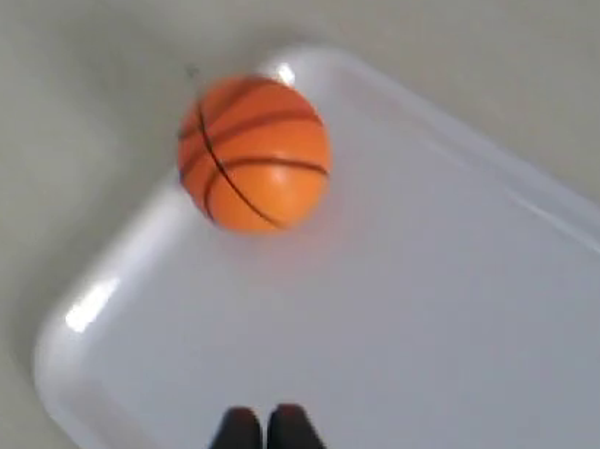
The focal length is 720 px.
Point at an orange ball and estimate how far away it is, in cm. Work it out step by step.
Pixel: (253, 150)
Edges: (248, 76), (260, 233)
Size in the image = sqrt((260 - 248)^2 + (233 - 76)^2) = 157 px
True size: about 5.8 cm
Distance = focal length * true size / size in the image = 720 * 5.8 / 157 = 26.6 cm
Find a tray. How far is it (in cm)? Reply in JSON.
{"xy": [462, 328], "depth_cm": 27.9}
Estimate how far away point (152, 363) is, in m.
0.290
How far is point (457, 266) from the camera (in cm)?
28.8
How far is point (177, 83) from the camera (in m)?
0.334
